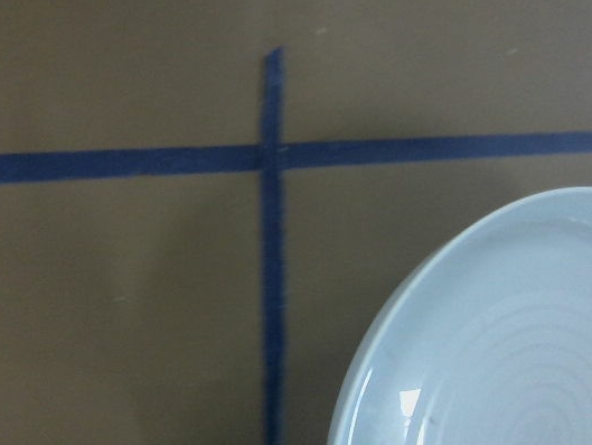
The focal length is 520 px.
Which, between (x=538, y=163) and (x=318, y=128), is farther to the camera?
(x=538, y=163)

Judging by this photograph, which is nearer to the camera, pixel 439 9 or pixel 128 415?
pixel 128 415

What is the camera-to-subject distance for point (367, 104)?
0.653 feet

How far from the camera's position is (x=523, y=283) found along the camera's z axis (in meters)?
0.199

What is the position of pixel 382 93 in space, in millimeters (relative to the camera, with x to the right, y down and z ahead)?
(33, -49, 200)

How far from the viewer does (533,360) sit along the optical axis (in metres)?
0.203

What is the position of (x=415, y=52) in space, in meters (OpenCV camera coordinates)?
(0.047, -0.066, 0.204)

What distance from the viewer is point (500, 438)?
0.664 ft

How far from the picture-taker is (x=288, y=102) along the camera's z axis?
0.190m

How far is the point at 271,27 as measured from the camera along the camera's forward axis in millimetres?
186

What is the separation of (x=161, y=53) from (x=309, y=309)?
106 millimetres

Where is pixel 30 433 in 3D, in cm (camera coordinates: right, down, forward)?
(-9.0, 7.1, 17.4)

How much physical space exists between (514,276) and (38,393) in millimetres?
175

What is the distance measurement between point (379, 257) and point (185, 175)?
0.081m

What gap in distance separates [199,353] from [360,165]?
0.303ft

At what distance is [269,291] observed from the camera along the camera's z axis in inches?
7.57

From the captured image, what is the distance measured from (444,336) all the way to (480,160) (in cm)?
7.4

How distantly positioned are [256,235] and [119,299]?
0.173 feet

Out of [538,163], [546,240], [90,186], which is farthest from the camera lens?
[538,163]

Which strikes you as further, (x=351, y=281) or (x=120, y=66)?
(x=351, y=281)

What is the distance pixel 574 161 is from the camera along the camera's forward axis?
8.97 inches

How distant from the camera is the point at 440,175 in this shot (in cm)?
21.0

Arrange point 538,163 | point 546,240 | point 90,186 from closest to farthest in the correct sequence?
1. point 90,186
2. point 546,240
3. point 538,163
